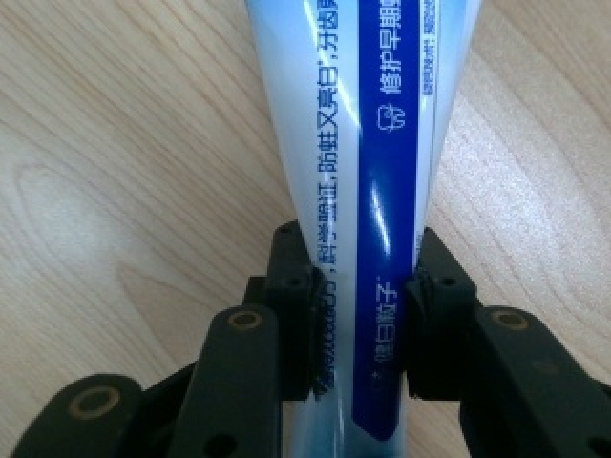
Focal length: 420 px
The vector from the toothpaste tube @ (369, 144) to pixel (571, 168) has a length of 0.080 meters.
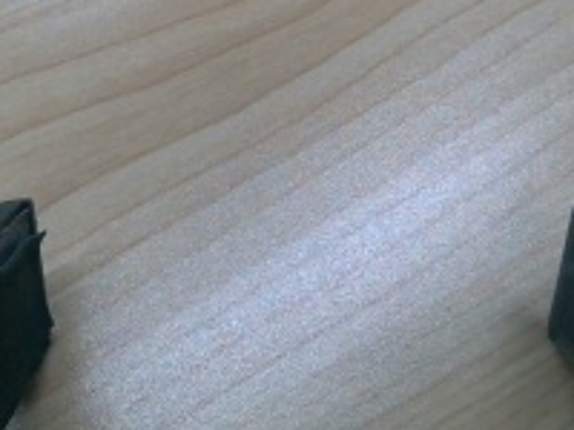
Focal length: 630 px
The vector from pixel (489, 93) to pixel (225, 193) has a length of 0.057 meters.
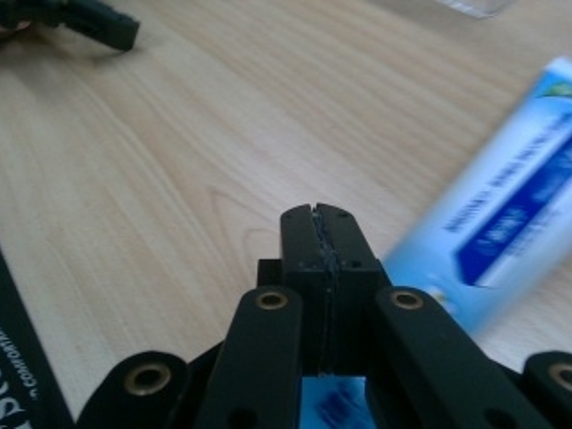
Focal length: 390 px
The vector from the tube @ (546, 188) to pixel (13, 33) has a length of 0.359 meters.
